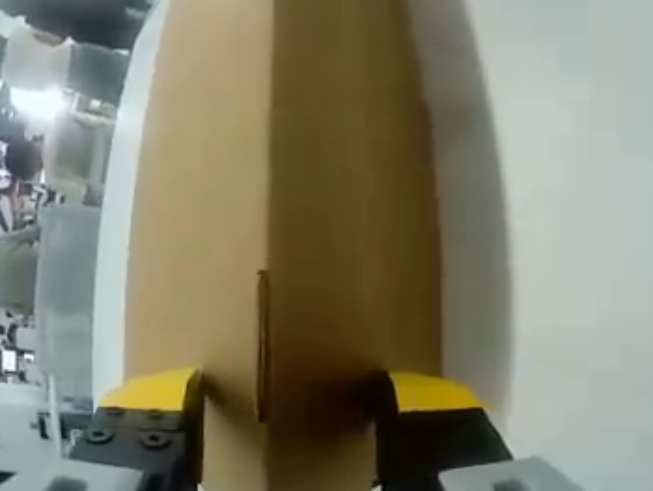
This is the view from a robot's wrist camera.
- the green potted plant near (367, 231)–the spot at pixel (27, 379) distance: not found
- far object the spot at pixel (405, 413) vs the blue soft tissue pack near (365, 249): not found
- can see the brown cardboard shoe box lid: yes
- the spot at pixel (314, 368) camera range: 10.8 centimetres
